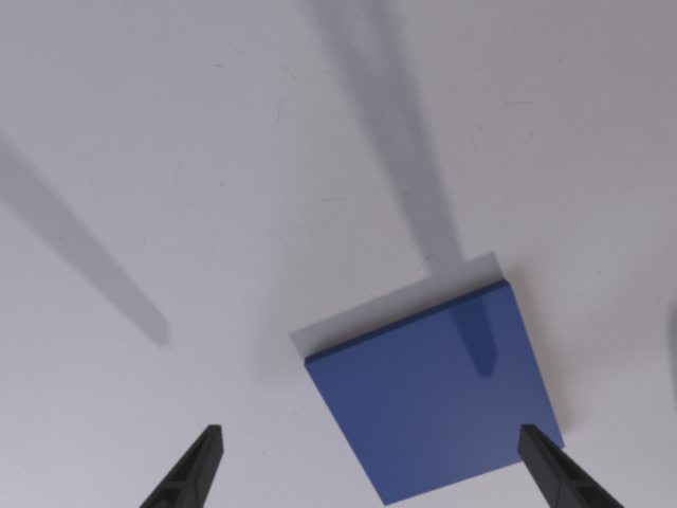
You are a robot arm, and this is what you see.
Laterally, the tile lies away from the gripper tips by 23 millimeters to the right.
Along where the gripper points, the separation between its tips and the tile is 10 millimeters.
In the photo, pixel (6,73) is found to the left of the gripper.
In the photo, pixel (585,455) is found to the right of the gripper.
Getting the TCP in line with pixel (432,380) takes 21 millimeters to the right and 15 millimeters up.
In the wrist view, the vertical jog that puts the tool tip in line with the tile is 10 millimeters up.
